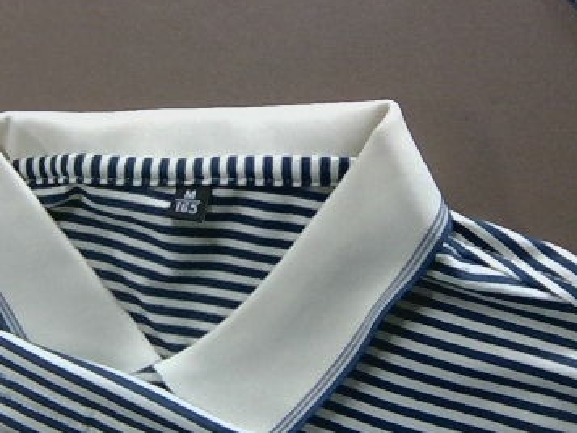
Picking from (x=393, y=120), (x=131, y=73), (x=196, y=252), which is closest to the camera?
(x=393, y=120)

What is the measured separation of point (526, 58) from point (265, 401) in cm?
14.4

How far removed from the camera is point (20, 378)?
26.0 cm

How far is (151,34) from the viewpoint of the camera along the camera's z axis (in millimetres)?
291

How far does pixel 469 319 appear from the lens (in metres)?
0.242

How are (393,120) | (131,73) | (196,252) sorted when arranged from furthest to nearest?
(131,73) > (196,252) > (393,120)

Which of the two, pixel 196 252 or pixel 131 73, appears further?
pixel 131 73

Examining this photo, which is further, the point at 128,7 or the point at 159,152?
the point at 128,7

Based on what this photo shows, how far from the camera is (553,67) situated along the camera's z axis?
253mm

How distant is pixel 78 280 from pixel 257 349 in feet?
0.232

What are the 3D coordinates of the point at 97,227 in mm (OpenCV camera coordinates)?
(-70, 4, 273)

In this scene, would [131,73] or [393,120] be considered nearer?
[393,120]

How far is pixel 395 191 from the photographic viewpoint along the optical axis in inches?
9.33

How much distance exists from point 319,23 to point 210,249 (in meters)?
0.093

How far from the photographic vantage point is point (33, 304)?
10.61 inches

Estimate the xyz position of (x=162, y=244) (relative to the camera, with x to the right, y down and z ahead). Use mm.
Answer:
(-45, 10, 265)

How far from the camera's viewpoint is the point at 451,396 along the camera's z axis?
242 mm

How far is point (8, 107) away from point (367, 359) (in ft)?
0.577

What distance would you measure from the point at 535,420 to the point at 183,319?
118 millimetres

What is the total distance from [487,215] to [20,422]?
174mm

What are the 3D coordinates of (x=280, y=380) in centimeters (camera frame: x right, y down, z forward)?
(-0.3, 5.3, 24.7)

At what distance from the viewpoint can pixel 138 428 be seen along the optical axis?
0.248 meters

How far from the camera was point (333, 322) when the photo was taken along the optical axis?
0.799 feet
